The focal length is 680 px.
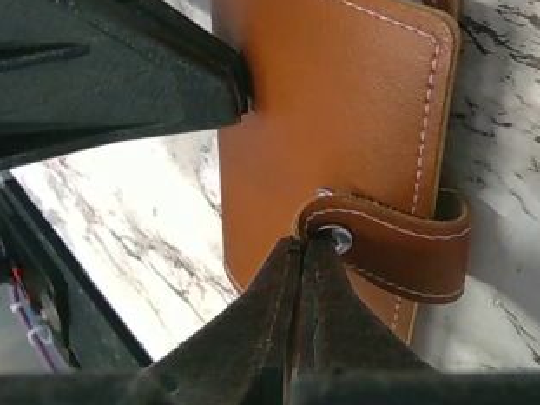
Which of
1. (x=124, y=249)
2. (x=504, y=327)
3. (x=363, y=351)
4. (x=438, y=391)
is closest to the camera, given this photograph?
(x=438, y=391)

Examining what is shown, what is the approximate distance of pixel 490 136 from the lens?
0.422 feet

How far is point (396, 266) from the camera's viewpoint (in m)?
0.147

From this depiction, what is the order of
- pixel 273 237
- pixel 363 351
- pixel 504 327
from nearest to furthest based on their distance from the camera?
pixel 363 351, pixel 504 327, pixel 273 237

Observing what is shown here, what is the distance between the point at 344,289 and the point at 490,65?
50mm

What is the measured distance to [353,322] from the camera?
3.77 inches

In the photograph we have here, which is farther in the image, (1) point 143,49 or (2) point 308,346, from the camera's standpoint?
(1) point 143,49

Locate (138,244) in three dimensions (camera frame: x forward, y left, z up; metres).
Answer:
(0.324, 0.060, -0.019)

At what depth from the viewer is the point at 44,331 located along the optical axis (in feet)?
1.993

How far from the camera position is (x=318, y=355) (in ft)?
0.276

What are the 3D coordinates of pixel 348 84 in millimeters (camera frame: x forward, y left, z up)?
(138, -16, 24)

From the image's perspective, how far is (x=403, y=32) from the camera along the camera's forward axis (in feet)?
0.398

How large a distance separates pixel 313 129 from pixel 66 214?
0.944 feet

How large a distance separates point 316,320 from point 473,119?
0.058m

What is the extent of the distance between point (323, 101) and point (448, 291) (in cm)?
4.9

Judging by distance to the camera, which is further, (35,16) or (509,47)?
(35,16)

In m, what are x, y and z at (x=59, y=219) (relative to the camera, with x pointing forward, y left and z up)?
(0.429, 0.127, -0.010)

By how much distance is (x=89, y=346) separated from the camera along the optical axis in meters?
0.470

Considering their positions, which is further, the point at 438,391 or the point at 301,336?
the point at 301,336

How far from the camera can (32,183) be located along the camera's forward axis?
1.493 feet

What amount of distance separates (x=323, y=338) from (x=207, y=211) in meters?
0.161

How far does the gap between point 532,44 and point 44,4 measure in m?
0.098

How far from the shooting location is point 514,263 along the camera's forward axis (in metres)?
0.136
